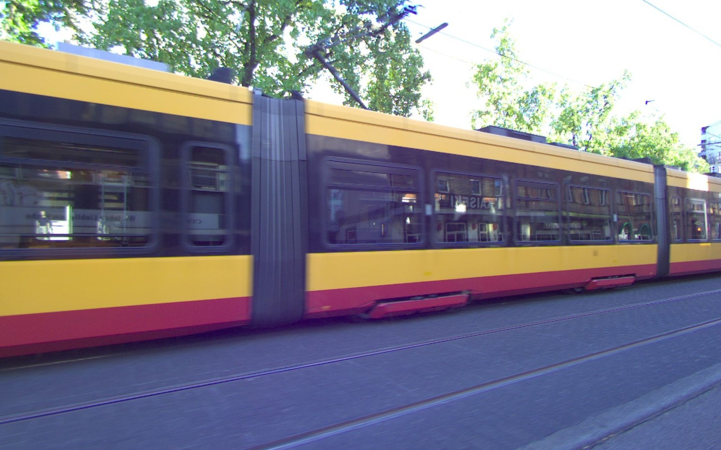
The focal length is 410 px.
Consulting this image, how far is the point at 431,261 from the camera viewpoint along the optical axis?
22.4 feet

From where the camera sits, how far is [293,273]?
554 cm

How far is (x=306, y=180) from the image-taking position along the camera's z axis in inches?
225

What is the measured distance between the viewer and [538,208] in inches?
481

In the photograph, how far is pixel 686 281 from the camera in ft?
37.0

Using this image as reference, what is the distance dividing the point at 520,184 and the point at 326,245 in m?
4.46

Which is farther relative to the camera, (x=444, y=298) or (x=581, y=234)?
(x=581, y=234)

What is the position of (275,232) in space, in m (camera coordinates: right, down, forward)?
(-1.11, 0.09, 5.32)

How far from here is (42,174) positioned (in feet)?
13.6

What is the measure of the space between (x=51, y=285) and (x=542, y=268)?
8151mm

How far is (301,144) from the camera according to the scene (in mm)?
5742

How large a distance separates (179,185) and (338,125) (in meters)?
3.05

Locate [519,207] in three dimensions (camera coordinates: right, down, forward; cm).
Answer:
(317, -34, 811)

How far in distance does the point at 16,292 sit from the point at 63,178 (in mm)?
1143

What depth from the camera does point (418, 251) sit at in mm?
6679

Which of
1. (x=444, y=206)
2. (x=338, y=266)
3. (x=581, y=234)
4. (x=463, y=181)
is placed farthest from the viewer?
(x=463, y=181)

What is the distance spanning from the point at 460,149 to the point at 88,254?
5747 mm

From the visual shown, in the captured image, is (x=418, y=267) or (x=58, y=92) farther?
(x=418, y=267)

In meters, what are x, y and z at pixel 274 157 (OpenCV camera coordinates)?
(-1.16, -0.89, 5.56)

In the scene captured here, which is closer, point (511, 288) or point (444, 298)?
point (444, 298)

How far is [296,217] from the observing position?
5.62 metres

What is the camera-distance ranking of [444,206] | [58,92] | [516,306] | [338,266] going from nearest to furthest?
[58,92] < [338,266] < [444,206] < [516,306]

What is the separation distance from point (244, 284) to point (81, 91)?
8.82ft
